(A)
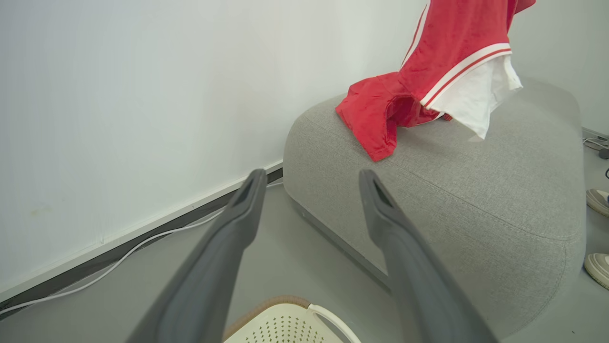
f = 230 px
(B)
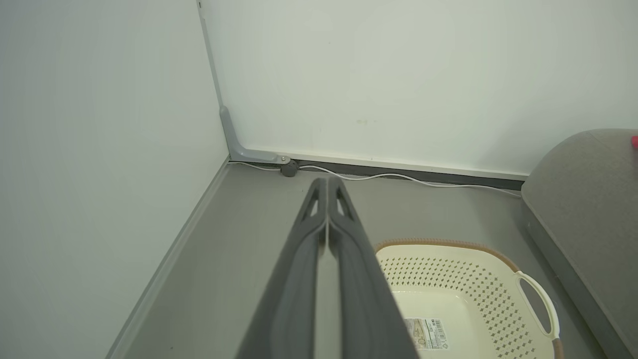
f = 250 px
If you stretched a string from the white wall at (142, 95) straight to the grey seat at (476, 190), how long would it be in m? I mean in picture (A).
0.541 m.
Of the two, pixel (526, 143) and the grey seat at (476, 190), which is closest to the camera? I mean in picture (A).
The grey seat at (476, 190).
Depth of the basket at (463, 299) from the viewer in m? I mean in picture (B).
0.478 m.
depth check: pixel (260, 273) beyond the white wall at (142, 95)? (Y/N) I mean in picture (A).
Y.
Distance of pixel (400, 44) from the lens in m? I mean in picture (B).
0.540 m.
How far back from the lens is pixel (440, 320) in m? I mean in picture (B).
0.455 m.
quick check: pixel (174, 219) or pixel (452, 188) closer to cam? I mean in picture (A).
Pixel (452, 188).
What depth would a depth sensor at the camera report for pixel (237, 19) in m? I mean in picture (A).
0.443 m.
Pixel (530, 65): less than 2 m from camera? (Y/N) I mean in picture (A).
Y.
